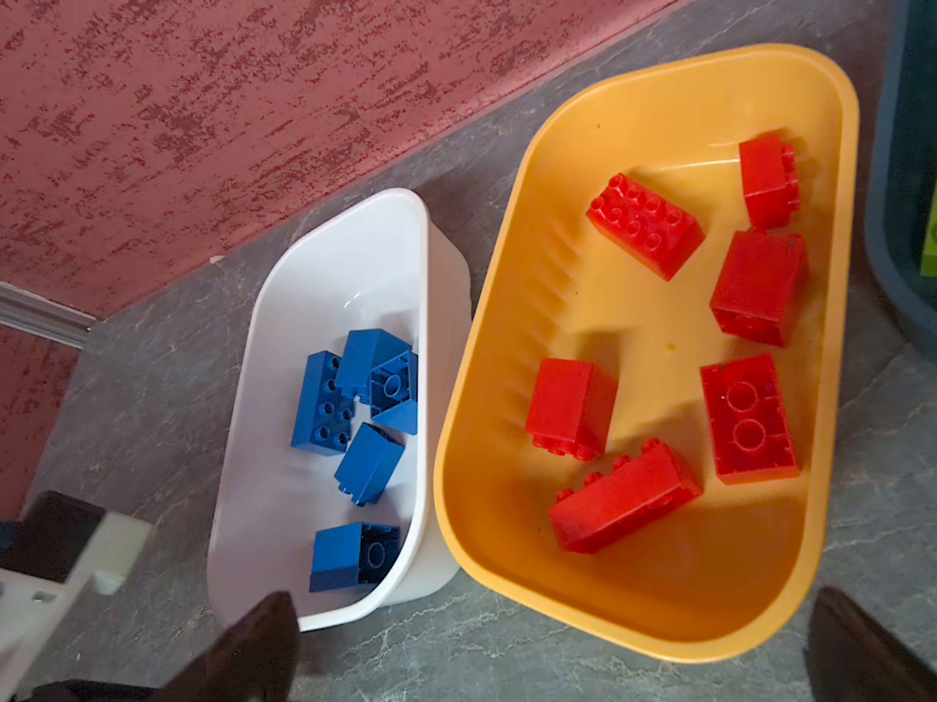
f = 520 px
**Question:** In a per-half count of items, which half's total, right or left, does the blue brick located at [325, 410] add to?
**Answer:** left

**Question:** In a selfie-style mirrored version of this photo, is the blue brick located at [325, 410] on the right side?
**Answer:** yes

